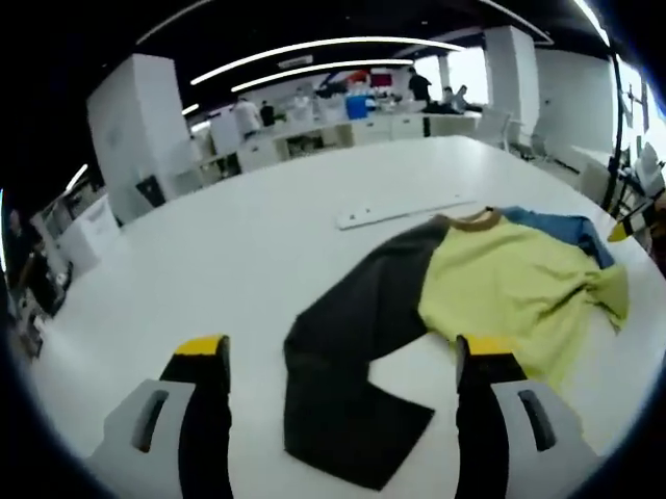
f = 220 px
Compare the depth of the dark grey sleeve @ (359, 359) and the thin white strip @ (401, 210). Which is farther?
The thin white strip.
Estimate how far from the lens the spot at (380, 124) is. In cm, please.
194.2 centimeters.
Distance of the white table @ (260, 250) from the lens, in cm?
36.2 centimeters.
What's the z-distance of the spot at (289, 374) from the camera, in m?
0.175 meters.
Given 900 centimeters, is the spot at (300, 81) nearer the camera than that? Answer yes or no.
Yes.
